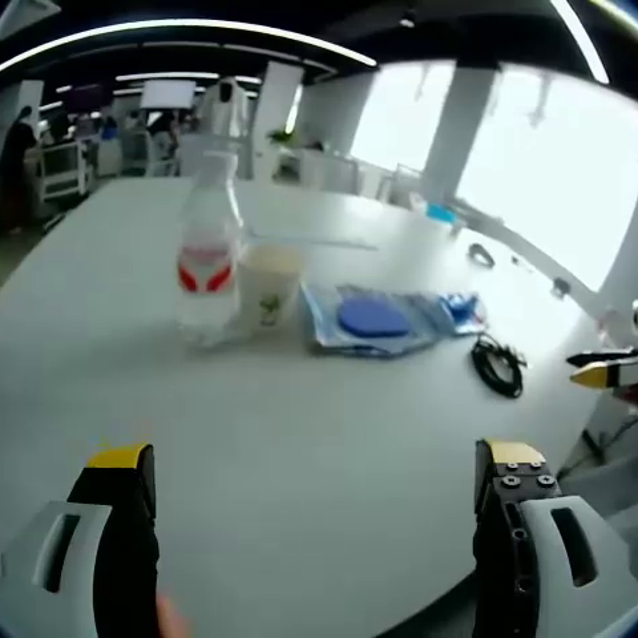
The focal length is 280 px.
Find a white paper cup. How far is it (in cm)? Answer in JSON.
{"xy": [263, 291], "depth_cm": 25.8}
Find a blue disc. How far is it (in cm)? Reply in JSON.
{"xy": [364, 318], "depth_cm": 35.0}
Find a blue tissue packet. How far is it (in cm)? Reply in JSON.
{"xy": [435, 318], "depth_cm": 38.9}
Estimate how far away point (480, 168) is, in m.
2.053
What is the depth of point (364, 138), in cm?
358.8
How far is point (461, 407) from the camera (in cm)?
27.6
